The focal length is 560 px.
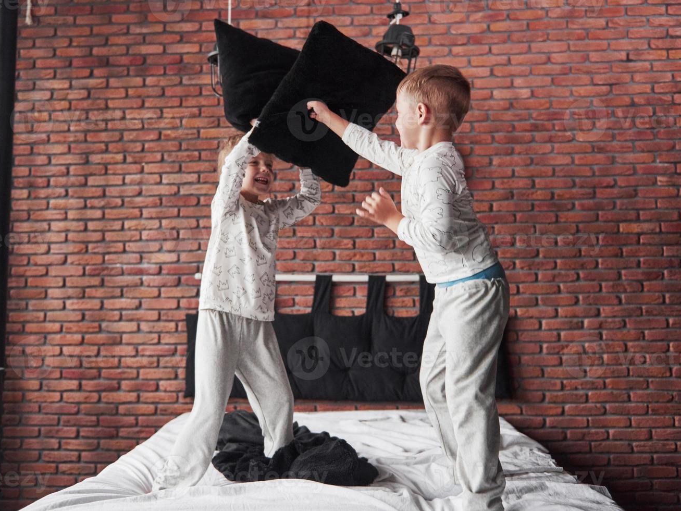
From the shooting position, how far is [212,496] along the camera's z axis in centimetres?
156

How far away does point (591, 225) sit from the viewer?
10.1 feet

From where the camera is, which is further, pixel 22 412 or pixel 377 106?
pixel 22 412

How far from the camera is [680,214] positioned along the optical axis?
10.1ft

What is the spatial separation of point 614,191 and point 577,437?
1362 mm

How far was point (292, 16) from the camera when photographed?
10.7ft

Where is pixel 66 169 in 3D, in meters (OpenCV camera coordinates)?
(-1.60, -0.51, 3.29)

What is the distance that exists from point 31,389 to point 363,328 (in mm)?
1922

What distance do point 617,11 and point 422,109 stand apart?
7.47 feet

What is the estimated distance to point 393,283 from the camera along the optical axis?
312cm

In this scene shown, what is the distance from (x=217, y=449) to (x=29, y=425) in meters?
1.57

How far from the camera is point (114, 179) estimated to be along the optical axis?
10.7 ft

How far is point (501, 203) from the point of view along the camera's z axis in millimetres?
3111

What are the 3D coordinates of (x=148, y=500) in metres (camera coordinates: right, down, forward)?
(-0.54, 0.69, 1.59)

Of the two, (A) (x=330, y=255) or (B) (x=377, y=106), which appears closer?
(B) (x=377, y=106)

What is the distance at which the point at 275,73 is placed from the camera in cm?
189

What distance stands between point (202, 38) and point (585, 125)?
2.26m

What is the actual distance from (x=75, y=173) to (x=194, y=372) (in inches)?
53.5

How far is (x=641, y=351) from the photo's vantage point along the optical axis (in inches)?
119

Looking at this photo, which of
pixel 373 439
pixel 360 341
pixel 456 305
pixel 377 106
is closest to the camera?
pixel 456 305

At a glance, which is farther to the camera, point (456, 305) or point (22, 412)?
point (22, 412)

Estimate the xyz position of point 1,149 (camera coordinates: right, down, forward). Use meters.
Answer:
(-1.73, -0.54, 2.87)

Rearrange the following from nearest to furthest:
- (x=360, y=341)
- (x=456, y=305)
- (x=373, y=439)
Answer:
1. (x=456, y=305)
2. (x=373, y=439)
3. (x=360, y=341)
